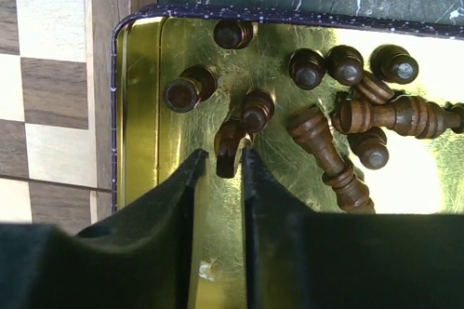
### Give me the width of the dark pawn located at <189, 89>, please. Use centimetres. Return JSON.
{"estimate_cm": 1.3}

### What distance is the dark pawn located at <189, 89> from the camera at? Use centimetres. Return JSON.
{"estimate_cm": 15.4}

